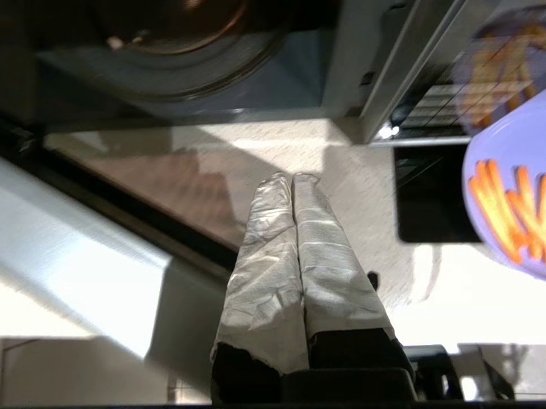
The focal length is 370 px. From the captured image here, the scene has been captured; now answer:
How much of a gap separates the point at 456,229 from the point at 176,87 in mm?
323

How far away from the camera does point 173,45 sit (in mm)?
356

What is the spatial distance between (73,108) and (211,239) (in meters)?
0.21

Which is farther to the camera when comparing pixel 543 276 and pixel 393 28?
pixel 543 276

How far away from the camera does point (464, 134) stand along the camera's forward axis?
1.225ft

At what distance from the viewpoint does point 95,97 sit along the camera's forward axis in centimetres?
38.1

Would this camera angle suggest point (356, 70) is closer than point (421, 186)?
Yes

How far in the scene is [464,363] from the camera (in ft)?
3.07

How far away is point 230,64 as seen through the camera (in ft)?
1.18

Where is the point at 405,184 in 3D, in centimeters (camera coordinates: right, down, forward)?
(14.0, -2.1, 40.2)

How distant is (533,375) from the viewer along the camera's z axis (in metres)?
1.08

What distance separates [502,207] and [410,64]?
9.00 inches

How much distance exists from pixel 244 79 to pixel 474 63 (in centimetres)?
20.4

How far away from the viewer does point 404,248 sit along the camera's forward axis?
39.5 cm

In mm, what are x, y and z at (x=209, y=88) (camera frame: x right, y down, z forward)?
(-65, -117, 369)

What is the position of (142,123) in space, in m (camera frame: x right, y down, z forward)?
(-0.151, -0.093, 0.419)

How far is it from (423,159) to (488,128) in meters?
0.07

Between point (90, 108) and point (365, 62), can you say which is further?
point (90, 108)

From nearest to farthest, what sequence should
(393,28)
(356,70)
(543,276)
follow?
(393,28), (356,70), (543,276)

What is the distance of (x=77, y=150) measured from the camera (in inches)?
16.86

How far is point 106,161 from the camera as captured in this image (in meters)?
0.42

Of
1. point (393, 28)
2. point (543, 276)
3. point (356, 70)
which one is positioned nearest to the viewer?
point (393, 28)

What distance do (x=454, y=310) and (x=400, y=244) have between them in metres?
0.09
